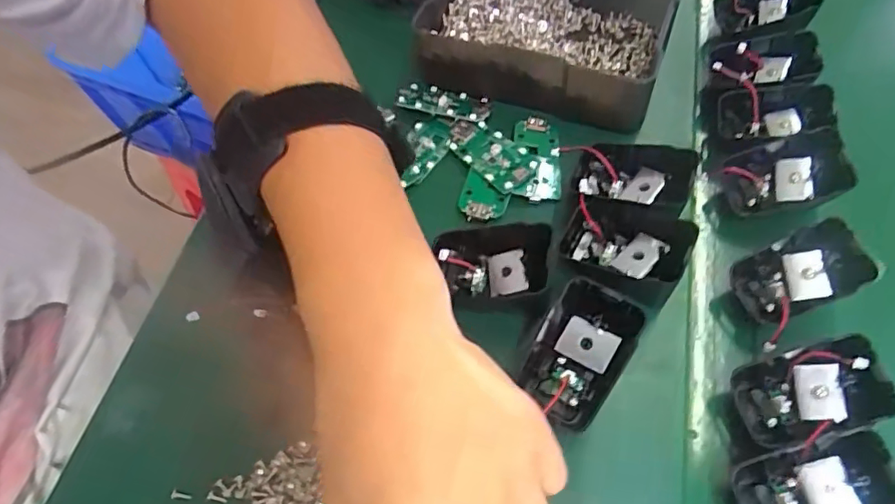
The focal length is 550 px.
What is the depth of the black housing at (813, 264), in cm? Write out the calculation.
Opposite edges: (740, 305), (860, 244)
Real size ≈ 7.4 cm
Apparent size = √((860 - 740)² + (305 - 244)²) = 135 px
Distance from the camera = focal length × real size / apparent size = 550 × 7.4 / 135 = 30.1 cm
